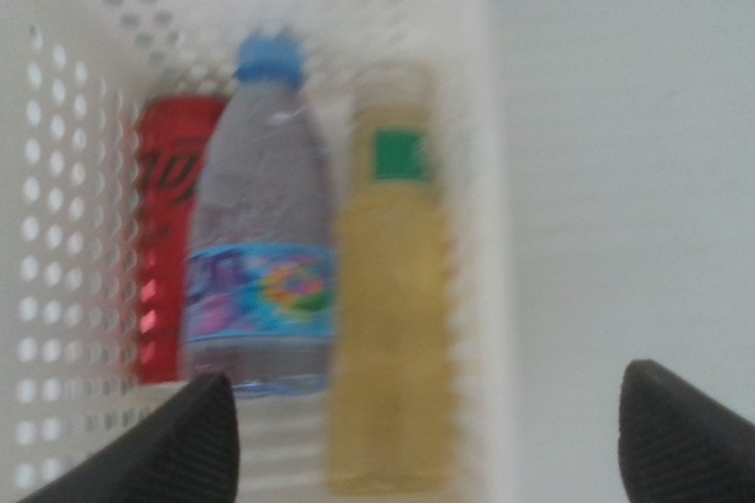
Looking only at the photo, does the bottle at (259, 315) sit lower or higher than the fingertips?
Higher.
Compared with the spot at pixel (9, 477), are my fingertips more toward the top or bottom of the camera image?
Top.
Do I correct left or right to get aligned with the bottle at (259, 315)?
Left.
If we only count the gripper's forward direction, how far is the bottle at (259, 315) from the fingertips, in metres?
0.13 metres.
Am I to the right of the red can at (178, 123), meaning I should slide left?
Yes.
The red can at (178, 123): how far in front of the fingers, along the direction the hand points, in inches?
9 inches.
